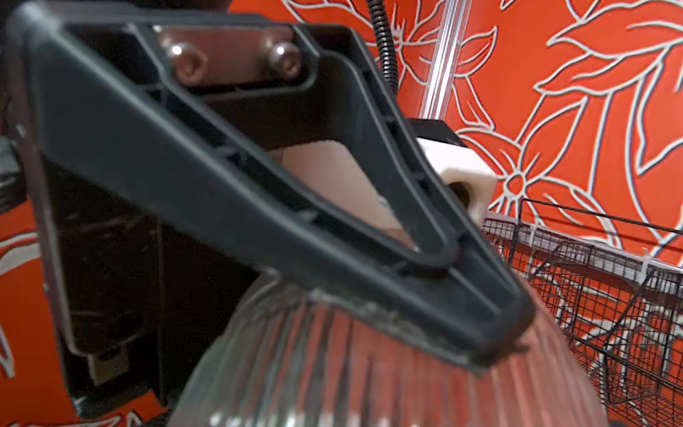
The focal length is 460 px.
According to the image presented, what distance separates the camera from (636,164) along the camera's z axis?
1.770ft

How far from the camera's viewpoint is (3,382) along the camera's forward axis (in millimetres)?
659

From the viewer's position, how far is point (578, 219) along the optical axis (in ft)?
1.977

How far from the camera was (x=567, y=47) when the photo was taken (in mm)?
645

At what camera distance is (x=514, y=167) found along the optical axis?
2.333ft

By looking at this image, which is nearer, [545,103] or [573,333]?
[573,333]

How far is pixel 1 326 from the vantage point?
25.39 inches

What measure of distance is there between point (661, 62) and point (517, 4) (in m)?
0.288

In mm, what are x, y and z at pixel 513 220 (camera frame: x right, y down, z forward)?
(266, 9, 678)

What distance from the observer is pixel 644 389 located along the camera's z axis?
1.667 ft

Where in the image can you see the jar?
[394,389]

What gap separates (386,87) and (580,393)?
7.6 cm

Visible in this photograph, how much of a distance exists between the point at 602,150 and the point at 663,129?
0.260 ft

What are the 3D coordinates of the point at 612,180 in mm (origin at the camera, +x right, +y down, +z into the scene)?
(360, -40, 564)

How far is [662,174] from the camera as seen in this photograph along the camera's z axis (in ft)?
1.673

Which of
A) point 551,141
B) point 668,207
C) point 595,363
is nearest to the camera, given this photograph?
point 668,207

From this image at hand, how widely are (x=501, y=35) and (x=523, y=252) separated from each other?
363 millimetres
